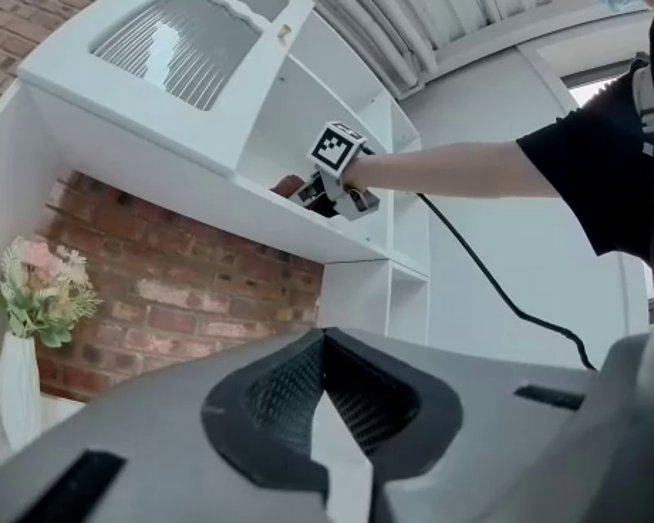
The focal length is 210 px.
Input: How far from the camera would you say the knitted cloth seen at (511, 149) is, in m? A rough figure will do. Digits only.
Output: No knitted cloth in this image.
Input: distance from camera to the shelf seen at (275, 218), in m? A rough figure will do. Digits only.
Output: 0.36
